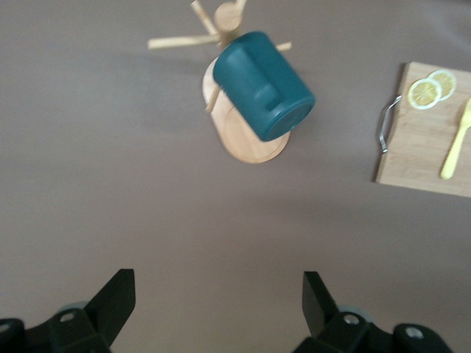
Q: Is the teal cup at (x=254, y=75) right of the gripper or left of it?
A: right
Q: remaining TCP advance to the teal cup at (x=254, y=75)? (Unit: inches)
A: 5.2
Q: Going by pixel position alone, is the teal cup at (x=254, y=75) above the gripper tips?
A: yes
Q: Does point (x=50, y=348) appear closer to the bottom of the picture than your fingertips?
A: yes
